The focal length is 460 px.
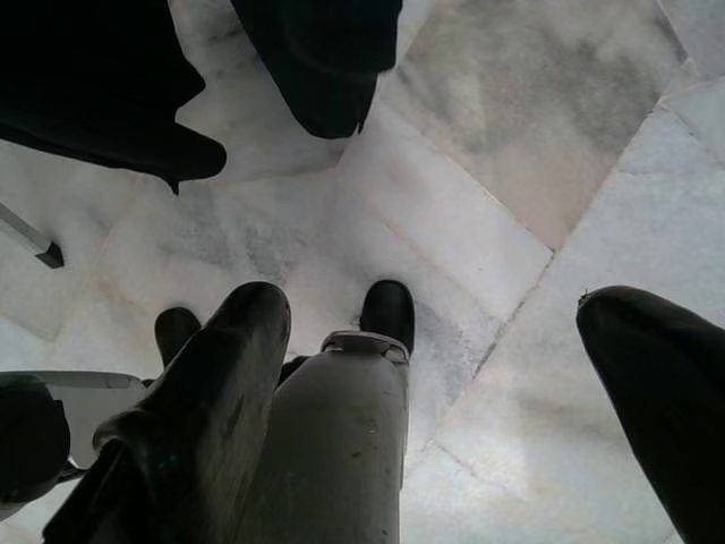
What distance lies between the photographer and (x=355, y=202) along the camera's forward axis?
61.2cm

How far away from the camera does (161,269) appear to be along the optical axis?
64.3 cm

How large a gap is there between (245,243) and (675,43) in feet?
2.01

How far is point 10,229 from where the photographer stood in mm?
607

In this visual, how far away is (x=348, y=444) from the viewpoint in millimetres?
146

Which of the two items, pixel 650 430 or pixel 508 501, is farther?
pixel 508 501

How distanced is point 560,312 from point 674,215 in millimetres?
188

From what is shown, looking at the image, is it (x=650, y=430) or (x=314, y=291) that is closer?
(x=650, y=430)

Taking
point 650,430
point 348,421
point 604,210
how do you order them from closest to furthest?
point 650,430 → point 348,421 → point 604,210

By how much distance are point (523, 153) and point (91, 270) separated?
0.62m

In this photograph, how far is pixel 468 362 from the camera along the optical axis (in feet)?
2.01

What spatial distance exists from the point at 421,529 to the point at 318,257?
0.40 metres

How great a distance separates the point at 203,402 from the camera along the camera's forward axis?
0.06 metres

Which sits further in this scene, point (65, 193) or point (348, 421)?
point (65, 193)

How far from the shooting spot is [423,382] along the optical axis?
61.9 centimetres

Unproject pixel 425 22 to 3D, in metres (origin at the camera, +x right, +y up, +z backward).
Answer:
(0.081, 0.321, -0.599)

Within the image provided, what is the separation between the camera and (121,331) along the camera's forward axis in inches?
25.73

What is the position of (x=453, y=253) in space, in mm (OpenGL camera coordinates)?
(119, 17, -602)

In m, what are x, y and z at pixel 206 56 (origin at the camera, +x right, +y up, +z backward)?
(-0.216, 0.289, -0.626)

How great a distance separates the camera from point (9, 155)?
0.66 m

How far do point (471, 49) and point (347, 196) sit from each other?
0.823 feet

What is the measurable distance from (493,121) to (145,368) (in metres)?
0.59

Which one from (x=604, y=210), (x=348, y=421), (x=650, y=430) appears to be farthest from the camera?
(x=604, y=210)
